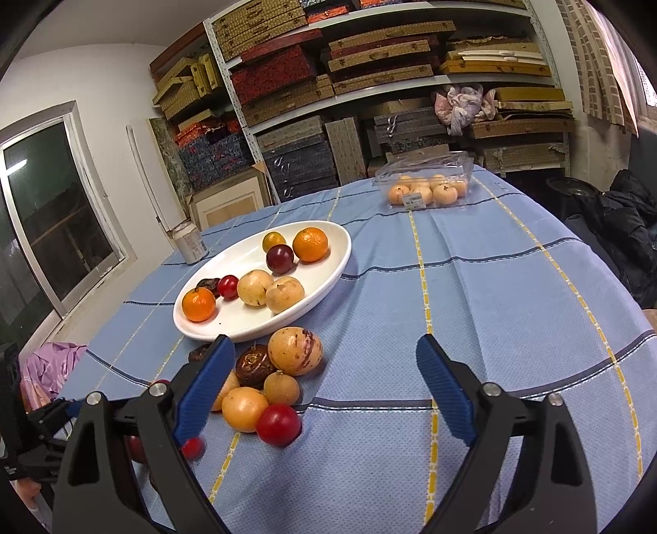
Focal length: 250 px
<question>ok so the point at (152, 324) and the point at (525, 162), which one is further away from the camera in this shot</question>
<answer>The point at (525, 162).</answer>
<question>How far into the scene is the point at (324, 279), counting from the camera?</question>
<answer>Roughly 30 centimetres.</answer>
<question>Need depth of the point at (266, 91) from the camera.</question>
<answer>Roughly 106 centimetres.</answer>
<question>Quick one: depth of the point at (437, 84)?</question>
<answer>Roughly 94 centimetres.</answer>
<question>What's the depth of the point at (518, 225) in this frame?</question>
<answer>Roughly 27 centimetres.</answer>
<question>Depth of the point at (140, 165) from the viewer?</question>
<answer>Roughly 121 centimetres.</answer>
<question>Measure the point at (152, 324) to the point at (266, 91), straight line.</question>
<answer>Roughly 124 centimetres.</answer>
